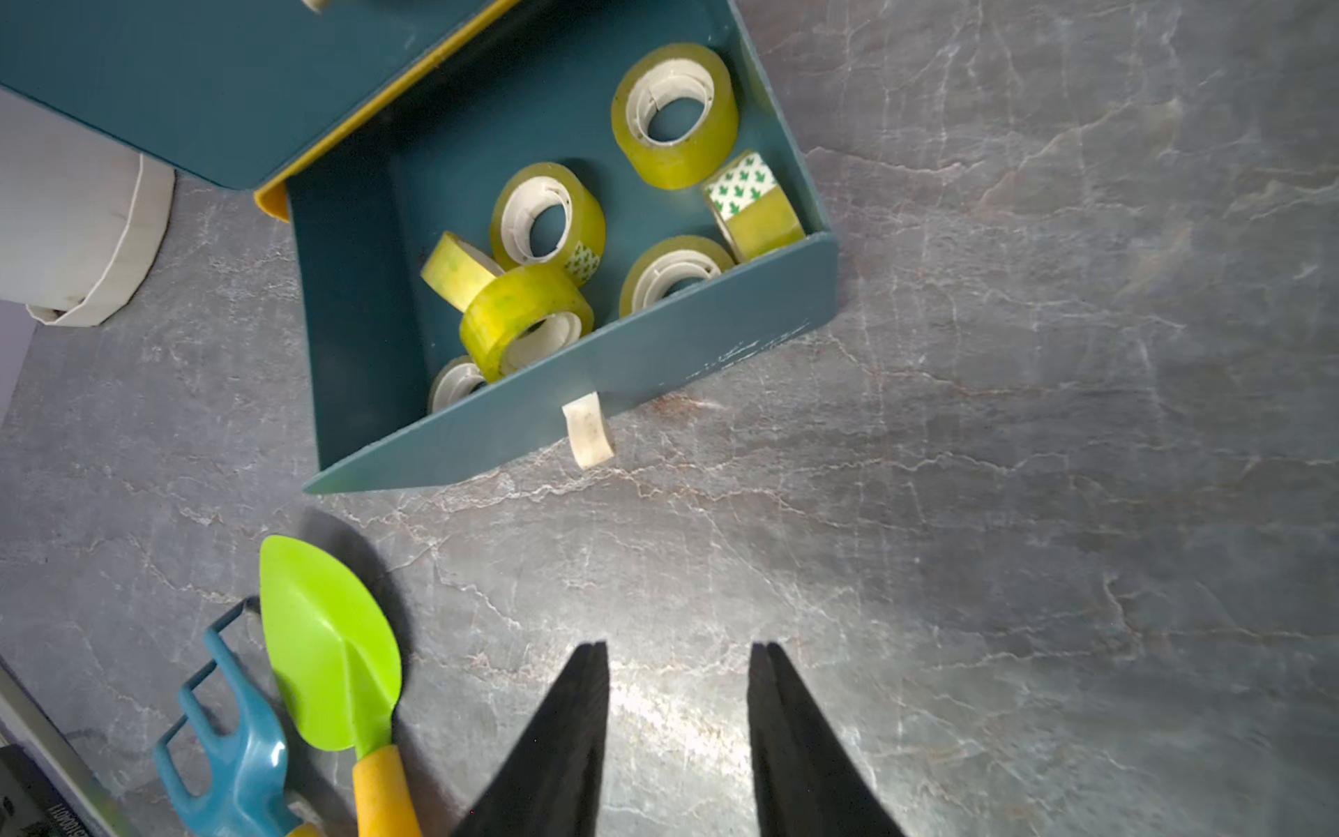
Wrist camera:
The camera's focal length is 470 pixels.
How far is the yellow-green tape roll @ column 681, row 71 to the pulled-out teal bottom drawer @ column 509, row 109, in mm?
98 mm
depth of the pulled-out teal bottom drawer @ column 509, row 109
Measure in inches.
9.2 in
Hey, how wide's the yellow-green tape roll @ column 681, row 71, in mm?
49 mm
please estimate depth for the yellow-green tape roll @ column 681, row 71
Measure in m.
0.187 m
